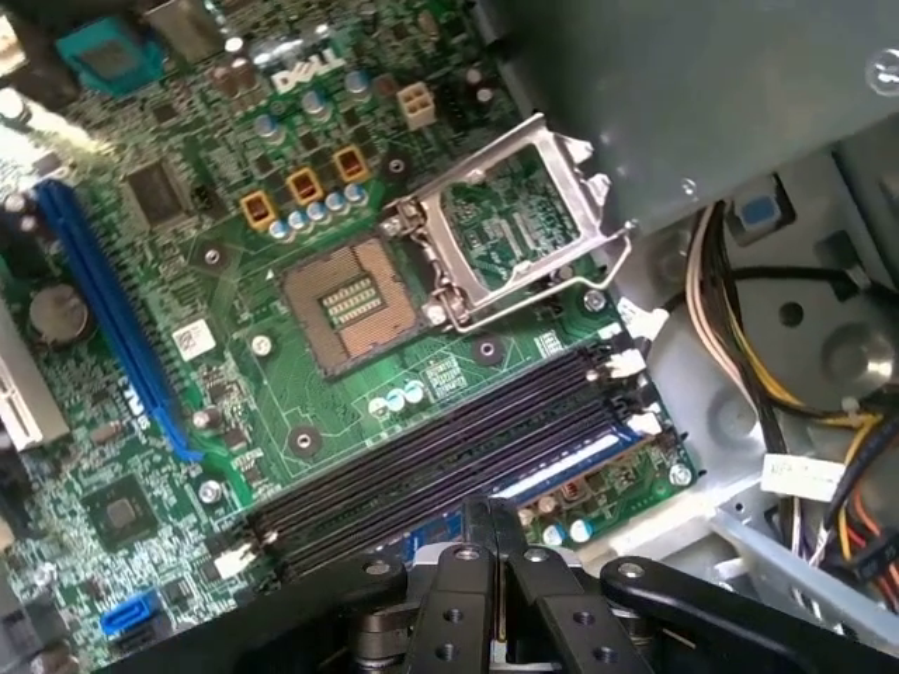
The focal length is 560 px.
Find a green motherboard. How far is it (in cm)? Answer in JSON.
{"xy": [201, 174], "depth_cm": 20.2}
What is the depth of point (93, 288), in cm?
19.1
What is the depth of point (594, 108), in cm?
16.6
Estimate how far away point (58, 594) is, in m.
0.201
